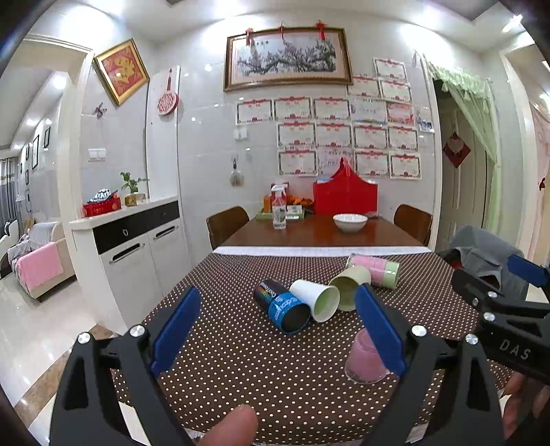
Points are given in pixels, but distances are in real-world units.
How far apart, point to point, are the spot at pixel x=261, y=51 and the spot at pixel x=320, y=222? 1.4m.
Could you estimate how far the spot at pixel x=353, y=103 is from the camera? 1.3m.
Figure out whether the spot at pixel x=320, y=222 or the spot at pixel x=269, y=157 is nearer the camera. The spot at pixel x=320, y=222.
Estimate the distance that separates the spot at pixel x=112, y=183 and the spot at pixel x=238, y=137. 1.0m.
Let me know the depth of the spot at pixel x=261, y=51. 1.2m.
